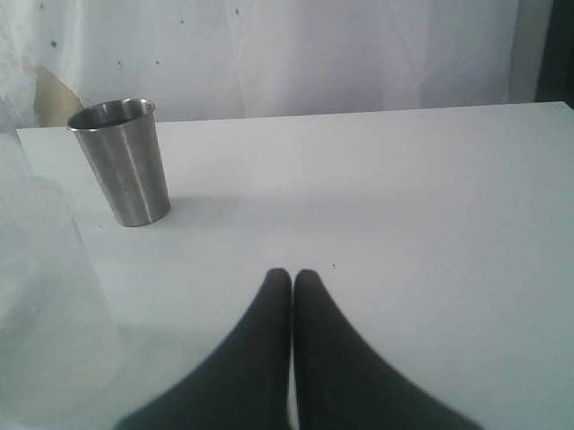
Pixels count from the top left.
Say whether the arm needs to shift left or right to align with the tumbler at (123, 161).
left

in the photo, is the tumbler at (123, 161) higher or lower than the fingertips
higher

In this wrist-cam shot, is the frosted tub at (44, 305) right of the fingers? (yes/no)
no

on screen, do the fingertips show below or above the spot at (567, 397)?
above

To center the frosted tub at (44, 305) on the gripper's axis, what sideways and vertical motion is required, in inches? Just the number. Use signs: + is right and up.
[-5, -3]

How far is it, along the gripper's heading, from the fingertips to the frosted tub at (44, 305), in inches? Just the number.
5

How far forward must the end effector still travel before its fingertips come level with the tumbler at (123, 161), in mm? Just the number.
281

